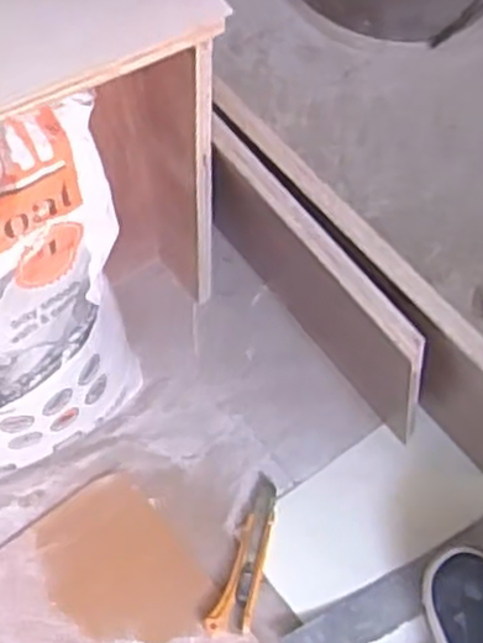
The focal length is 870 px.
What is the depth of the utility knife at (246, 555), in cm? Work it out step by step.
Opposite edges: (270, 478), (215, 632)
Physical size across the line of sight ≈ 15.9 cm
Size in the image = sqrt((270 - 215)^2 + (632 - 478)^2) = 164 px
Depth = focal length * physical size / size in the image = 870 * 15.9 / 164 = 84.3 cm
